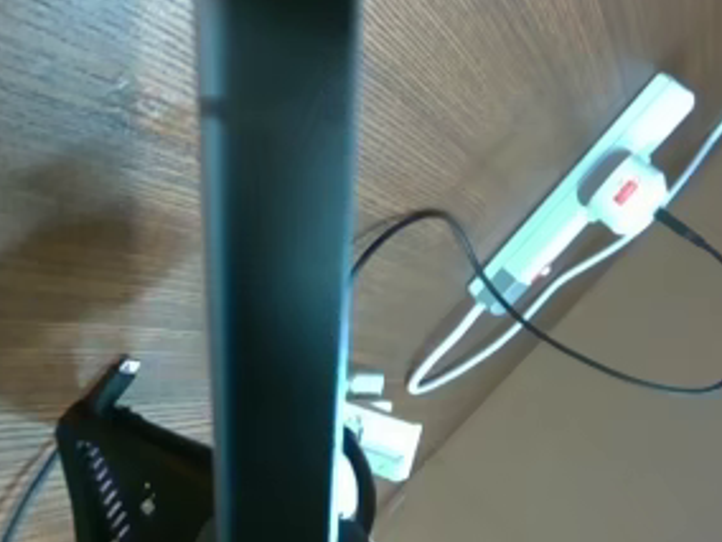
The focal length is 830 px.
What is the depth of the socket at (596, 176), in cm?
56.8
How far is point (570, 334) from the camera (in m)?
0.963
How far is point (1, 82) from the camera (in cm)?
20.3
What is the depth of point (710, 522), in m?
0.872
